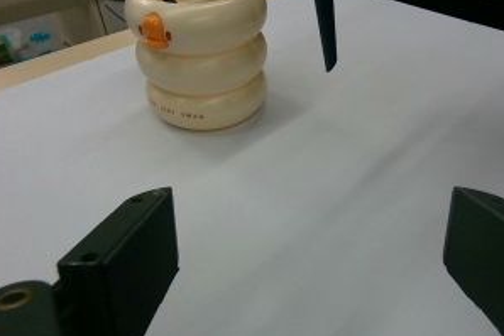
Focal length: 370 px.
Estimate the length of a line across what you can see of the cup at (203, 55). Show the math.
Physical span ~ 9.7 cm
Edges: (136, 55), (266, 55)
Apparent span = 266 - 136 = 130 px
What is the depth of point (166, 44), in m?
0.242
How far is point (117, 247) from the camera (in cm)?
6.8
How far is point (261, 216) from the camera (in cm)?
23.8
